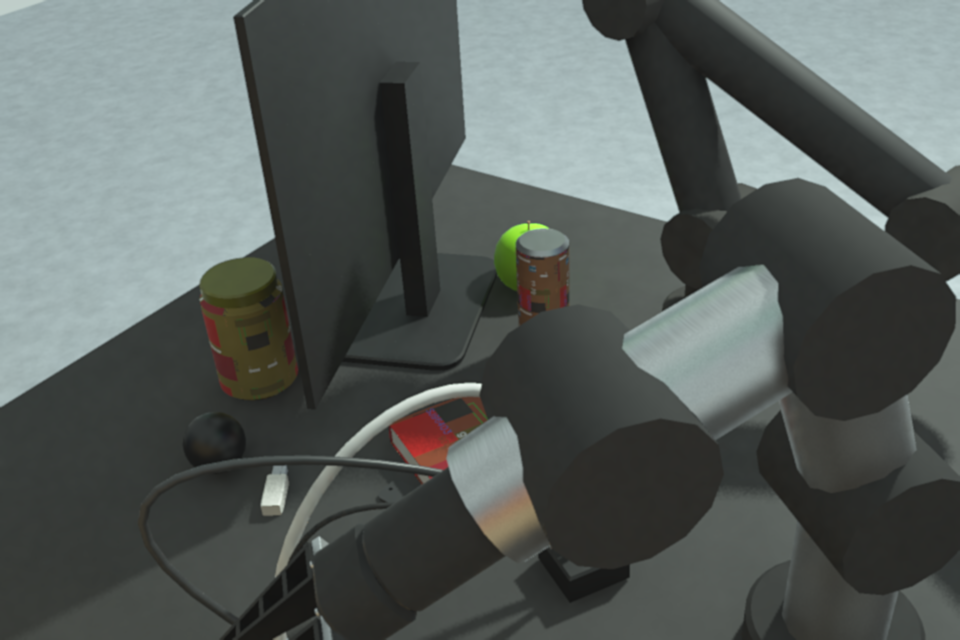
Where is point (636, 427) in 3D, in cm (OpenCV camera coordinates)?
(7.2, 5.0, 48.2)

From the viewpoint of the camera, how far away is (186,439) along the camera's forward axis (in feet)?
3.090

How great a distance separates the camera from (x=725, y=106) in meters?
3.871

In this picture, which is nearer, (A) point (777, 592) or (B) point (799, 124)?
(A) point (777, 592)

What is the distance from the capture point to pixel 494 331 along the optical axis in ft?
3.719

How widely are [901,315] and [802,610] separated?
0.280m

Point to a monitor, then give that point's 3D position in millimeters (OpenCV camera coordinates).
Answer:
[362,178], at (-110, -133, 978)

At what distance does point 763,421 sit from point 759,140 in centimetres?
281.5

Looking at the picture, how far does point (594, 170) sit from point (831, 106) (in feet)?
8.508

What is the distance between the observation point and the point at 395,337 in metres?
1.117

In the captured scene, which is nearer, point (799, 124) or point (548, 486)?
point (548, 486)

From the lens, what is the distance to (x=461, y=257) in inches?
49.10

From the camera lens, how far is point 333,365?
94.3 centimetres

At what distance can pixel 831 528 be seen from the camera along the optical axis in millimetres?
636

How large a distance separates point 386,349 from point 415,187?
0.174 meters

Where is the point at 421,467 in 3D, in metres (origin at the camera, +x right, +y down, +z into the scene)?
(-0.041, 0.105, 0.740)

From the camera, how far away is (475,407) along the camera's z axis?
98.9 centimetres

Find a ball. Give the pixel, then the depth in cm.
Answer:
(213, 439), 93.4 cm

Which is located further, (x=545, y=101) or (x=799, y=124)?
(x=545, y=101)
